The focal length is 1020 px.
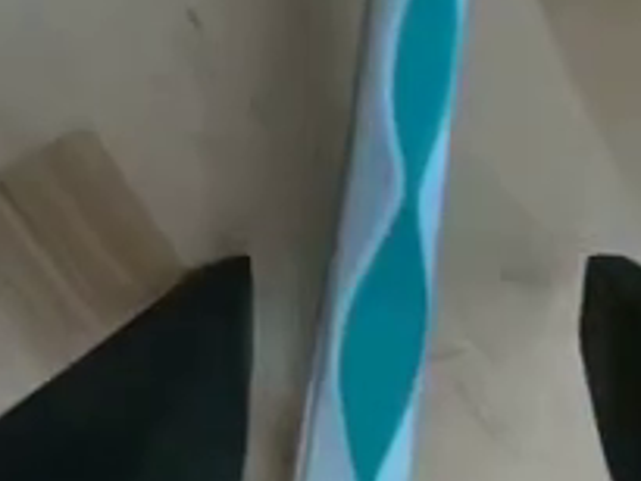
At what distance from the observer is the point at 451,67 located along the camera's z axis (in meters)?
0.086

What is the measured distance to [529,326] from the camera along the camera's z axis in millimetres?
112

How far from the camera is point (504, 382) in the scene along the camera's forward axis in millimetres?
115

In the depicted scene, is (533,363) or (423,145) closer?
(423,145)

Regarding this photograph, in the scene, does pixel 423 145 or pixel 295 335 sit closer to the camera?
pixel 423 145

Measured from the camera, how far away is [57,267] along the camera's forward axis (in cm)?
10.1

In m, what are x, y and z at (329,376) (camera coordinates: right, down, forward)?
(0.001, 0.012, 0.096)

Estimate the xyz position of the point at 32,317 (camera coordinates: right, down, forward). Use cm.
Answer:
(-2.8, 0.7, 10.3)

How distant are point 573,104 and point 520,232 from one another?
0.58 inches

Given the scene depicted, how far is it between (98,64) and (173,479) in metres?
0.040

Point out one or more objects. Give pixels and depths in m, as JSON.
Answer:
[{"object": "blue-and-white handle", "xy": [408, 54], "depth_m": 0.086}]

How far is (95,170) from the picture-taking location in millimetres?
97

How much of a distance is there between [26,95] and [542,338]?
60 mm

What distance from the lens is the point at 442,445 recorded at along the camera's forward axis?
0.118 metres

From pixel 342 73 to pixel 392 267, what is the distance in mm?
19

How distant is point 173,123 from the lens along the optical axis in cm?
9.6

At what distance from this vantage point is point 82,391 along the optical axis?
75 millimetres
